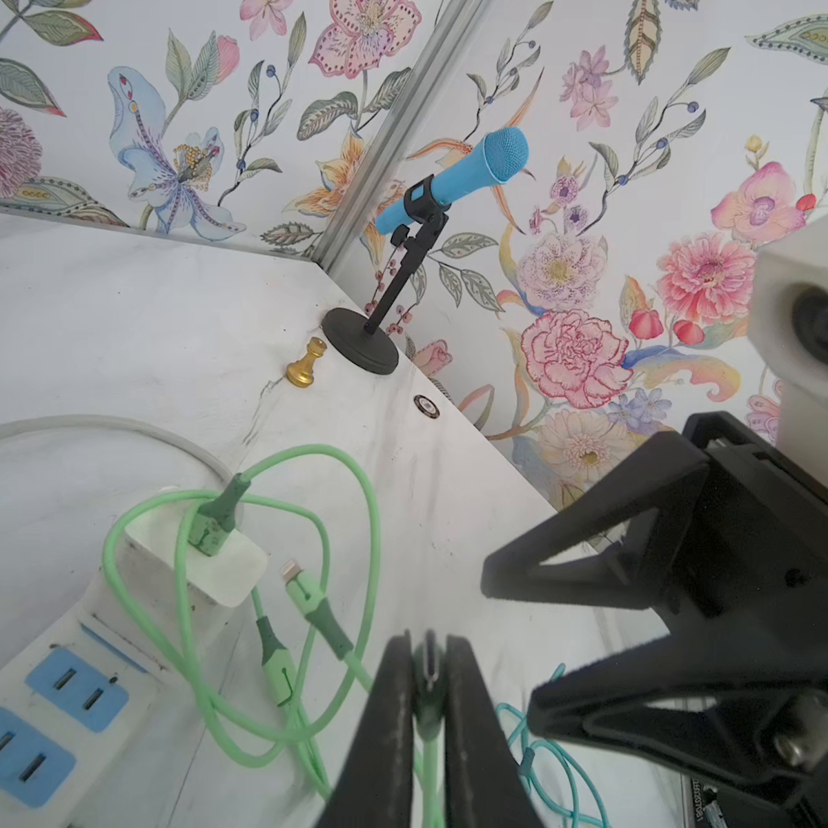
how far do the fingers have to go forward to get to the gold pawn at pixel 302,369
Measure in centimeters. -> Approx. 36.6 centimeters
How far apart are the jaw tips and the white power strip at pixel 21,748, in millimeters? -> Approx. 161 millimeters
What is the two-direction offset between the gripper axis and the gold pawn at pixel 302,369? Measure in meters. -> Left 0.129 meters and down 0.093 meters
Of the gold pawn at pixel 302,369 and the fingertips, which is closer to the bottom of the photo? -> The fingertips
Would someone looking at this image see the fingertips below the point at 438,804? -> No
